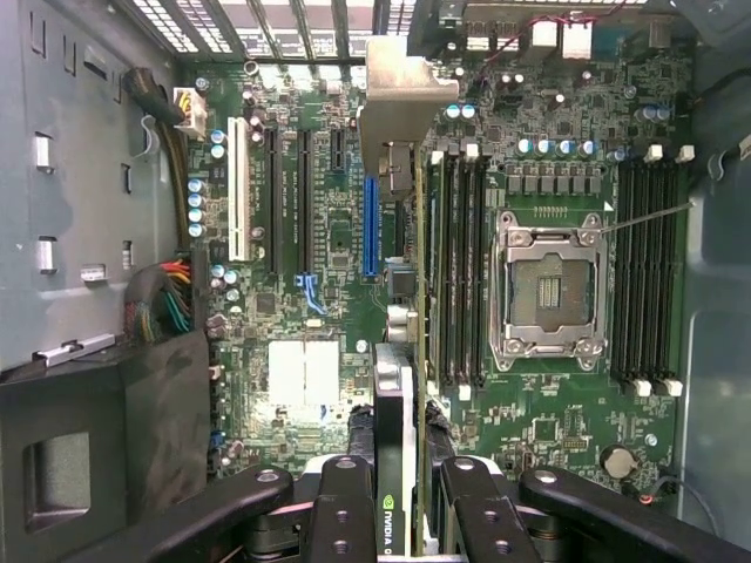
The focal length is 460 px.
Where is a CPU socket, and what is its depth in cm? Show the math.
Location: (548, 270)
Edge pixels: (547, 356), (548, 227)
Span in pixels = √((548 − 547)² + (356 − 227)²) = 129 px
Physical span ≈ 8.3 cm
Depth = focal length × physical span ÷ span in pixels = 460 × 8.3 ÷ 129 = 29.6 cm
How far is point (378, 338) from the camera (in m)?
0.300
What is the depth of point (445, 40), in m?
0.278
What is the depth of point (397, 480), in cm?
13.3
